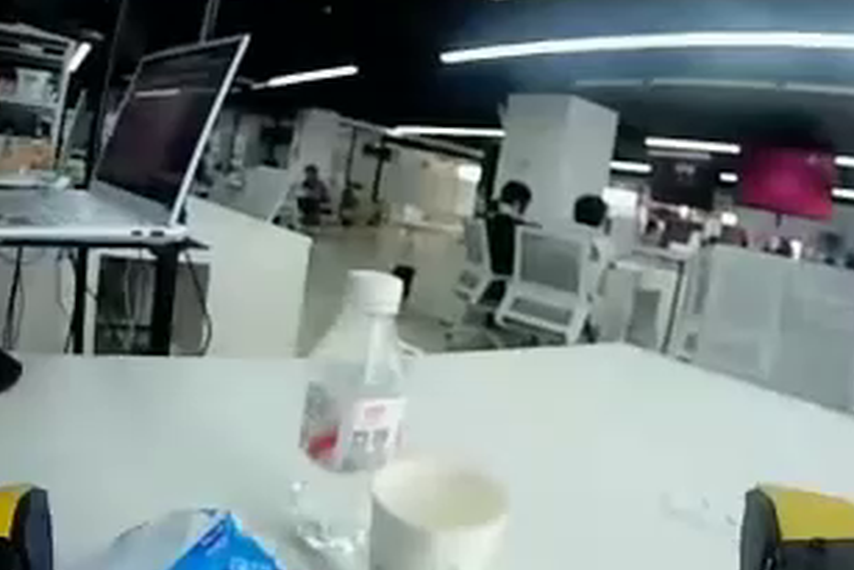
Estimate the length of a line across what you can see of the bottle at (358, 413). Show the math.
Real size ≈ 5.9 cm
Edge pixels: (303, 407), (403, 419)
Size in the image = √((403 - 303)² + (419 - 407)²) = 101 px
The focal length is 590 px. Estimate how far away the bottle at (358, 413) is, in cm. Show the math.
Distance = focal length · real size / size in the image = 590 · 5.9 / 101 = 34.5 cm
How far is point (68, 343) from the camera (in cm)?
164.4
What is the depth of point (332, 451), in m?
0.326
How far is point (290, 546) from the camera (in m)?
0.338
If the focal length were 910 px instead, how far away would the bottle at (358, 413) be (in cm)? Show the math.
Distance = focal length · real size / size in the image = 910 · 5.9 / 101 = 53.2 cm
